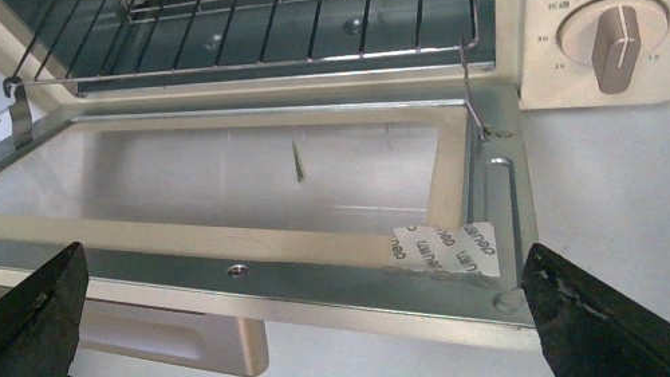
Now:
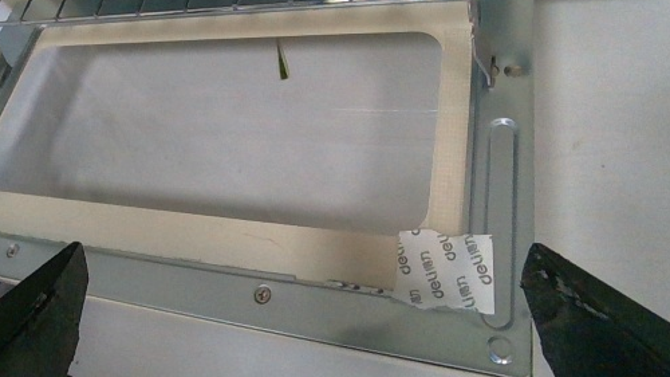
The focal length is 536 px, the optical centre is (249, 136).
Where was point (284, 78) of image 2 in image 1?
[301, 179]
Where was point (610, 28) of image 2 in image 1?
[588, 140]
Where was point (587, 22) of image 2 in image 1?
[567, 133]
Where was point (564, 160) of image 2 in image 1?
hidden
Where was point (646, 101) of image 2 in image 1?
[623, 208]
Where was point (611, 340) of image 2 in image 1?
on the gripper
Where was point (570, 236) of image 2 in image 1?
hidden
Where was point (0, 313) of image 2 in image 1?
on the gripper
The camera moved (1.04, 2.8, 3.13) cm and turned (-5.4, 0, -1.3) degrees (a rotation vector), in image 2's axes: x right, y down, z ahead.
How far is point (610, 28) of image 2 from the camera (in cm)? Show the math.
Match in image 1: (588, 140)
Lens distortion: small
Corrected for the turn = (588, 140) rotated by (5.4, 0, 1.3) degrees = (589, 97)
Disparity in y = 97 - 28 = 69 px
Pixels from centre = 97 - 136 = -39 px
Depth = (focal length × move down - pixels from centre × move ahead) / disparity = (536 × 2.8 - (-39) × 3.13) / 69 = (1500.8 - (-122.07)) / 69 = 1622.87 / 69 = 23.5 cm
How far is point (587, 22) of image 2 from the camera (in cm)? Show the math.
Match in image 1: (567, 133)
Lens distortion: small
Corrected for the turn = (567, 133) rotated by (5.4, 0, 1.3) degrees = (569, 90)
Disparity in y = 90 - 22 = 68 px
Pixels from centre = 90 - 136 = -46 px
Depth = (focal length × move down - pixels from centre × move ahead) / disparity = (536 × 2.8 - (-46) × 3.13) / 68 = (1500.8 - (-143.98)) / 68 = 1644.78 / 68 = 24.2 cm
